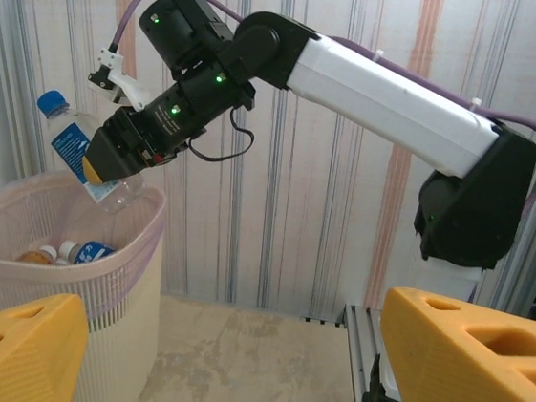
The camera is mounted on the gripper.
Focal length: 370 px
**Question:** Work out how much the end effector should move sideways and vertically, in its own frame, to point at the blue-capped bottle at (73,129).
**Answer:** Left 0.18 m and down 0.07 m

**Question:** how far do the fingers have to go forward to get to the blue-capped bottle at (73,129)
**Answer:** 0.33 m

